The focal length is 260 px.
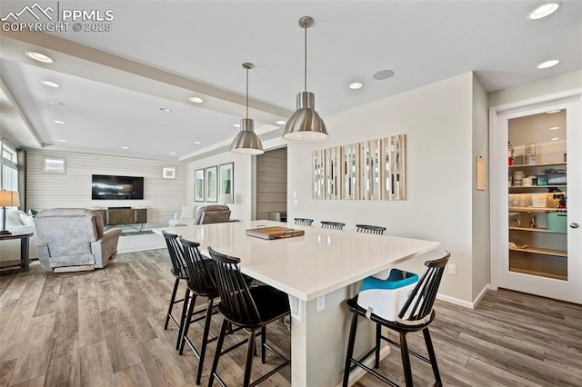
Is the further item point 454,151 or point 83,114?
point 83,114

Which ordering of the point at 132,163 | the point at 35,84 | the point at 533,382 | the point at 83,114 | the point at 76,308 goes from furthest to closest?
the point at 132,163 > the point at 83,114 > the point at 35,84 > the point at 76,308 > the point at 533,382

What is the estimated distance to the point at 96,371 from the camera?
1.83 m

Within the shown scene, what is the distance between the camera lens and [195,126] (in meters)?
5.42

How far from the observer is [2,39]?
211cm

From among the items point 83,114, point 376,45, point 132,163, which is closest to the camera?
point 376,45

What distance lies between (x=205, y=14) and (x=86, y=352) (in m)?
2.81

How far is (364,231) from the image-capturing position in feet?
11.0

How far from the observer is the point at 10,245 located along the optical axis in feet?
13.7

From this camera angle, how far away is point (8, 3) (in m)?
1.87

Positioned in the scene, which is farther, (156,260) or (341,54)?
(156,260)

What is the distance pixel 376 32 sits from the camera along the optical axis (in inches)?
86.0

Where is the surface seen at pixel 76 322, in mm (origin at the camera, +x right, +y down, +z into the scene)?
(-2116, 1272, 2543)

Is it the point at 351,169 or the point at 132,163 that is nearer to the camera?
the point at 351,169

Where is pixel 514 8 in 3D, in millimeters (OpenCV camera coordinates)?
(1636, -1356, 1886)

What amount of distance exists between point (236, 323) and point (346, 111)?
11.5ft

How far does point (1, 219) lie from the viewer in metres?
4.86

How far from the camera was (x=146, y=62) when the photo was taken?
8.79ft

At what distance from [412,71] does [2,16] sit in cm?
370

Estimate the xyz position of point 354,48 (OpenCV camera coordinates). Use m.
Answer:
(0.59, -1.36, 2.42)

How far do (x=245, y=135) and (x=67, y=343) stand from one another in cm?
250

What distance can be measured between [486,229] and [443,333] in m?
1.73

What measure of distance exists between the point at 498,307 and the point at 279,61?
3577 mm
